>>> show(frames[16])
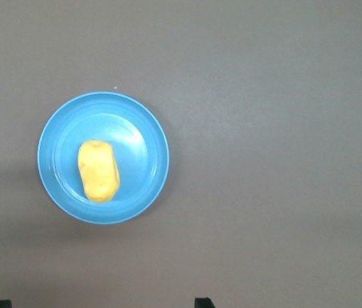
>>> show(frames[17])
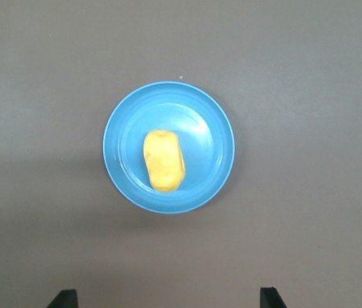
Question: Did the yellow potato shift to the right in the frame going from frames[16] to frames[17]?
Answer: yes

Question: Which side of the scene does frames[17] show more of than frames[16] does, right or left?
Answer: left

